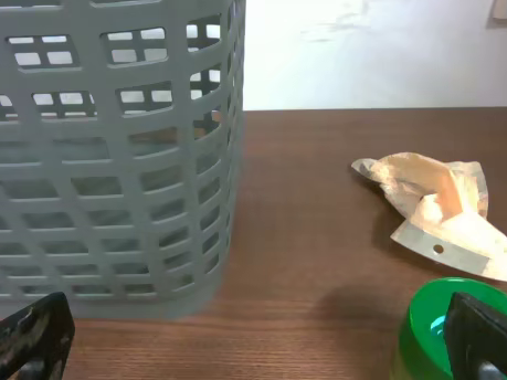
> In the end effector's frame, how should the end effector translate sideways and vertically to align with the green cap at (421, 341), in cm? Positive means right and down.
[+7.6, +6.9]
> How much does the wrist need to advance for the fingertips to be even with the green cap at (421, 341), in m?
0.051
